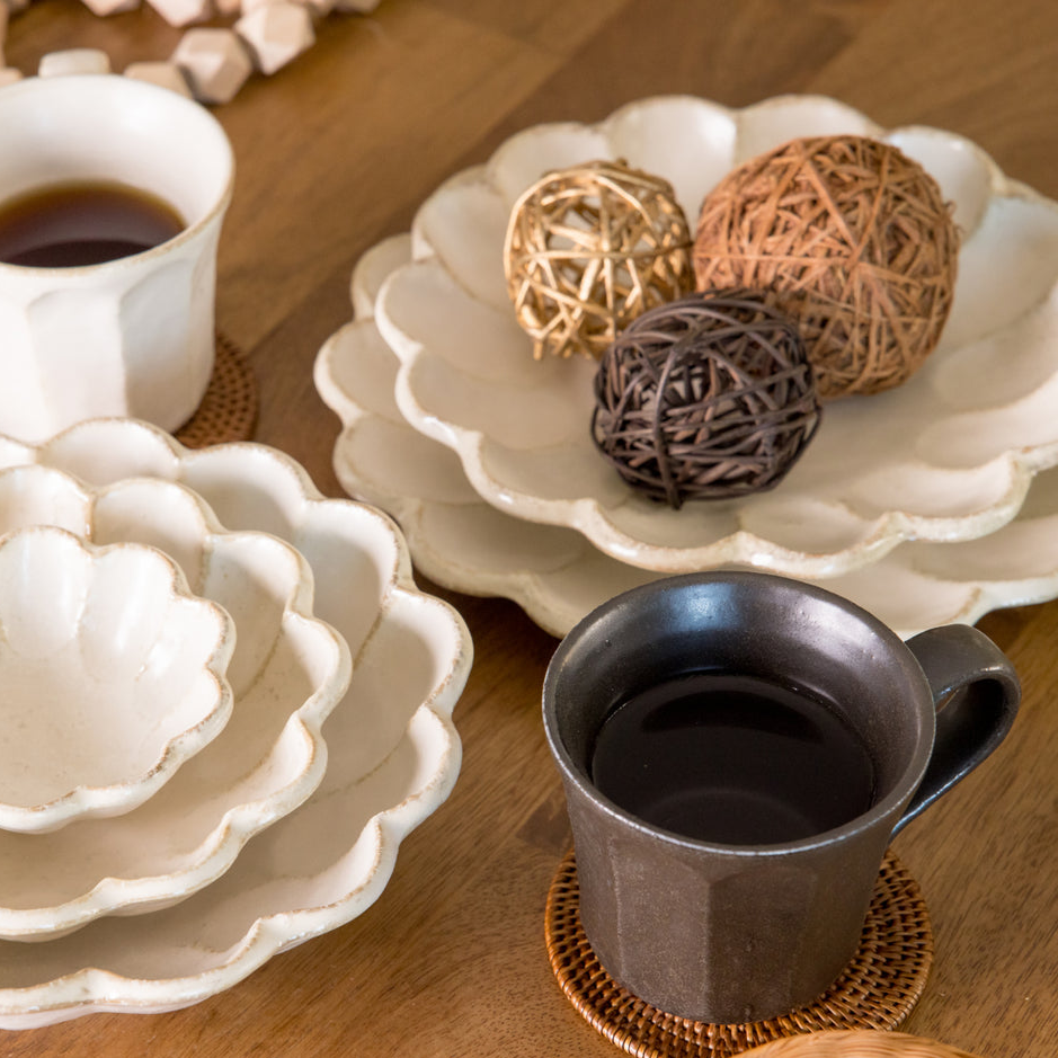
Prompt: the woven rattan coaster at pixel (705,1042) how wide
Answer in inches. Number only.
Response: 3.4

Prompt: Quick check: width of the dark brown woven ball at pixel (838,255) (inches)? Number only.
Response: 2.8

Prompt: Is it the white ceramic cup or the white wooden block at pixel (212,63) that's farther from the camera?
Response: white wooden block

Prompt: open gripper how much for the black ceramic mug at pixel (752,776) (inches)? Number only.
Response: 3.5

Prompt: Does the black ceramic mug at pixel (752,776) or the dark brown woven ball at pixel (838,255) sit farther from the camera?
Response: dark brown woven ball

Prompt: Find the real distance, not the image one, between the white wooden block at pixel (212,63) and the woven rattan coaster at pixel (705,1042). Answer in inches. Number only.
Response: 15.1

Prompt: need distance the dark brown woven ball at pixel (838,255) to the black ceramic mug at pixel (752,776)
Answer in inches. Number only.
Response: 6.5

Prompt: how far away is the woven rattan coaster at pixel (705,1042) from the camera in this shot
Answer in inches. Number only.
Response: 22.1

